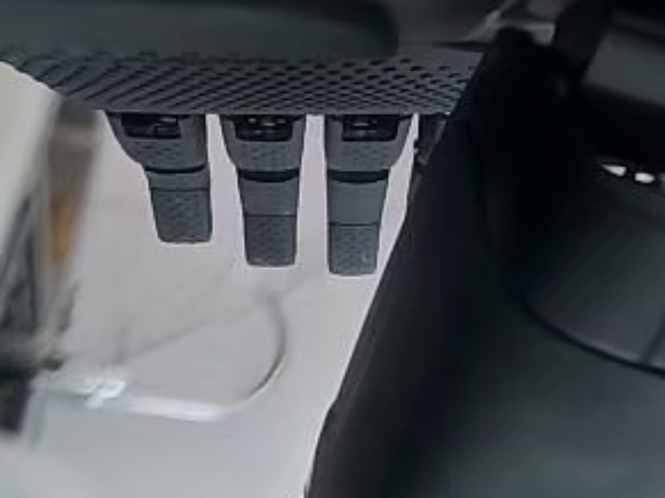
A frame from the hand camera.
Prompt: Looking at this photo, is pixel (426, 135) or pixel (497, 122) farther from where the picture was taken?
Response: pixel (426, 135)

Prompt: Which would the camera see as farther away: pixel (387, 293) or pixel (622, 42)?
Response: pixel (387, 293)

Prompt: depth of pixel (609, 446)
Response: 6.0 cm

